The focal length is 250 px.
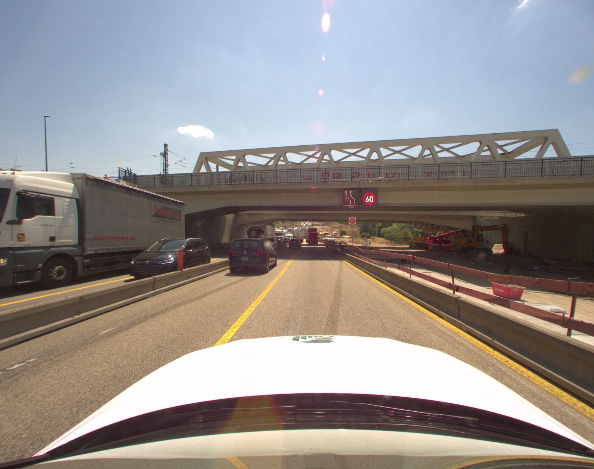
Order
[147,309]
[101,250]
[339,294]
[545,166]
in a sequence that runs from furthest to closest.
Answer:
[545,166] → [101,250] → [339,294] → [147,309]

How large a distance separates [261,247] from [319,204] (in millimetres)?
14039

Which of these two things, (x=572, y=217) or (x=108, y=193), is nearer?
(x=108, y=193)

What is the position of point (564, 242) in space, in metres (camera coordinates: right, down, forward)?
(32.10, 0.93, 28.63)

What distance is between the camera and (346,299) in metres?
6.41

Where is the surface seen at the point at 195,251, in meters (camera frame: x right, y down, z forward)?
(-4.50, 0.76, 11.50)

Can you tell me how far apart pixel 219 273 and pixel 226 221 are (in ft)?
140

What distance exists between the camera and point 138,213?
484 inches

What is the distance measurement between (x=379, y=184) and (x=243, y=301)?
17.7 m

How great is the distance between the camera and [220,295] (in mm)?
7231

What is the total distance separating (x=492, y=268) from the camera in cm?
2349

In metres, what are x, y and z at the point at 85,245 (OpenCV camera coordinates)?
(-7.61, 0.41, 9.56)

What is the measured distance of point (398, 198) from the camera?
21966 mm

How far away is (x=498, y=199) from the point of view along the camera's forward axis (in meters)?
19.7

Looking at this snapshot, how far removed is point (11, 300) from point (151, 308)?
4326 mm

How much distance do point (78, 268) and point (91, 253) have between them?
701 mm

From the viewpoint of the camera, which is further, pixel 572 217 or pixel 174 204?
pixel 572 217

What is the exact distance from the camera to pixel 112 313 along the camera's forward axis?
18.2ft

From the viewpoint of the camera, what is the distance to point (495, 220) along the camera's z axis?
40133 millimetres

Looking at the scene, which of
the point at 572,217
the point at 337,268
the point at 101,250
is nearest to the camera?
the point at 101,250

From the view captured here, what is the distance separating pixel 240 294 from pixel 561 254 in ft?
131

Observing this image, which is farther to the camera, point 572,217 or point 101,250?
point 572,217

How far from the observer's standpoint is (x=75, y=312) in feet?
16.1
